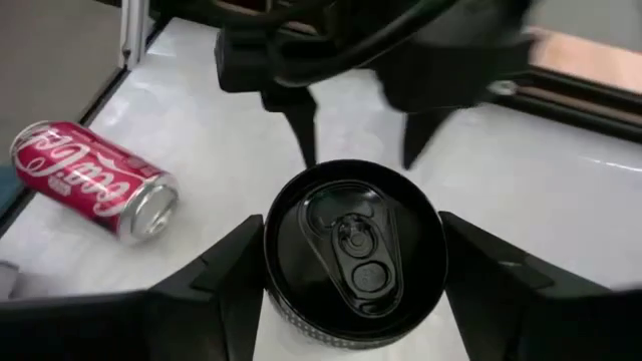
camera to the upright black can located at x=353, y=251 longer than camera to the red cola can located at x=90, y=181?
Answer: no
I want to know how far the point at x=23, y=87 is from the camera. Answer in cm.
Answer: Around 36.8 centimeters.
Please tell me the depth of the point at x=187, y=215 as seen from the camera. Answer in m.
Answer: Its depth is about 0.312 meters.
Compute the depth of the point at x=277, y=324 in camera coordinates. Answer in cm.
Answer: Roughly 27.6 centimeters.
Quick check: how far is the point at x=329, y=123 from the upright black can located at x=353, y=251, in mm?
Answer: approx 301 millimeters
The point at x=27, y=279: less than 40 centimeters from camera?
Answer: yes
